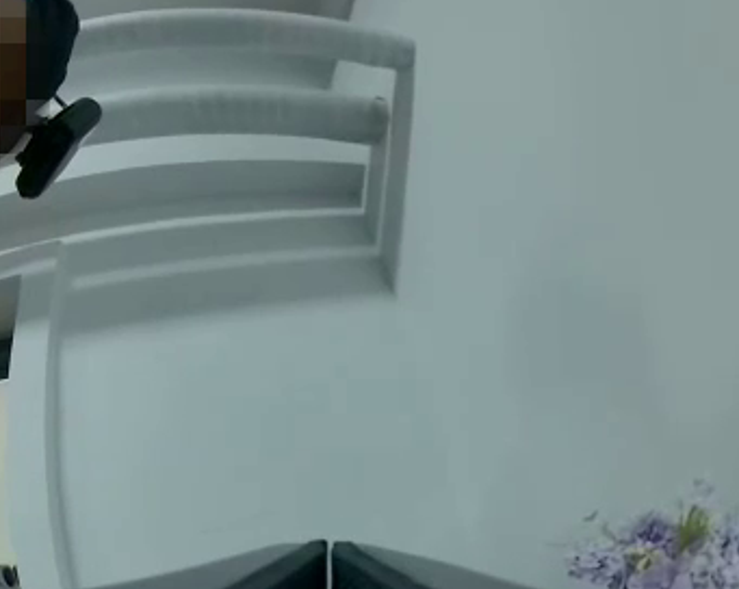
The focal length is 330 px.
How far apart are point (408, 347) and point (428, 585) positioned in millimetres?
884

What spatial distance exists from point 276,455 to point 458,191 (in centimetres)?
72.2

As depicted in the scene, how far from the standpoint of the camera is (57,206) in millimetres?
757

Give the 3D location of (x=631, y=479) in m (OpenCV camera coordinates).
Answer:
(0.399, 0.244, 0.363)

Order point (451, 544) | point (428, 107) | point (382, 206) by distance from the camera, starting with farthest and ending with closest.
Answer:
point (382, 206) > point (428, 107) > point (451, 544)

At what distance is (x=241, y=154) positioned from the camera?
95.9 cm

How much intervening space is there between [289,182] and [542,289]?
2.831 feet

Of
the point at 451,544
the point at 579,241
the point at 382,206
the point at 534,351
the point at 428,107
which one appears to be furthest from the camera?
the point at 382,206

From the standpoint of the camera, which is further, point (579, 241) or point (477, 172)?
point (477, 172)

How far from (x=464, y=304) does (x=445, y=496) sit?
0.487m

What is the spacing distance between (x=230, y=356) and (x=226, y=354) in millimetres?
13

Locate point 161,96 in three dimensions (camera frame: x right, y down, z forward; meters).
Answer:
(-0.492, -0.525, 0.700)

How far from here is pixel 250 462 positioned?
61.4 centimetres

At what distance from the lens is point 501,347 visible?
63.2 centimetres

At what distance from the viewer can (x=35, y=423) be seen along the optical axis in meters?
0.454

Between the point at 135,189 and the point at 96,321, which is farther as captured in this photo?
the point at 135,189

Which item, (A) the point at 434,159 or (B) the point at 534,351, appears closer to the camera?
(B) the point at 534,351

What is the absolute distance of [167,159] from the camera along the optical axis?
86.2 centimetres

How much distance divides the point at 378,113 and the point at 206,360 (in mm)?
856

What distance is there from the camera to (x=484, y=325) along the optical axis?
0.679 meters

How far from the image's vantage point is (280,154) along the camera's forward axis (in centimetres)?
101.2

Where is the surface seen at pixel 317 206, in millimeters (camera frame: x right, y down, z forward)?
(-176, -310, 1147)

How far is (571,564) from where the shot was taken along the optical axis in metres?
0.234
